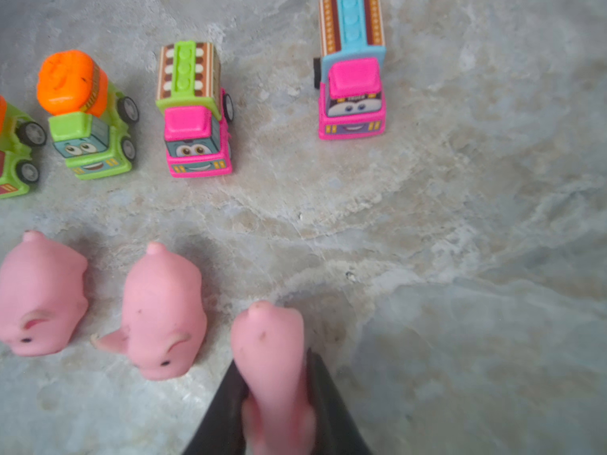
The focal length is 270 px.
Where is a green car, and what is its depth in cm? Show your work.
Pixel: (91, 140)
Endpoints: (65, 158), (138, 115)
Span in pixels = √((138 − 65)² + (158 − 115)²) = 85 px
Physical span ≈ 4.2 cm
Distance = focal length × physical span ÷ span in pixels = 270 × 4.2 ÷ 85 = 13.3 cm
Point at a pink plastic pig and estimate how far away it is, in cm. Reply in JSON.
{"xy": [36, 312], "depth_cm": 10.6}
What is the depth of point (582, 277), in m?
0.103
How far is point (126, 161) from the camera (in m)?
0.138
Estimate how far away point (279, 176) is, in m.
0.132
